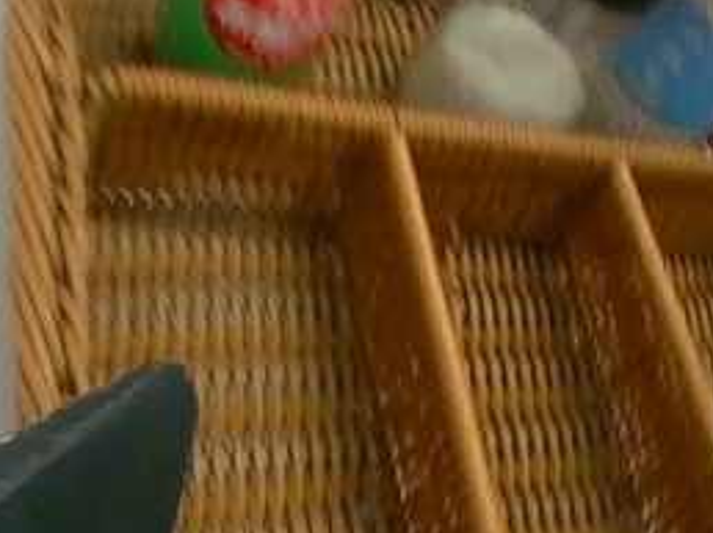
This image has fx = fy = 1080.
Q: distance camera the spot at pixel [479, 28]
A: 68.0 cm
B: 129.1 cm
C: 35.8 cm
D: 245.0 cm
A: C
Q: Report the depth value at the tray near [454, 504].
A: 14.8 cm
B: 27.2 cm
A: B
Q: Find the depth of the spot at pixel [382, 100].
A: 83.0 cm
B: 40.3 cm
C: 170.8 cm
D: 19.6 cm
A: B
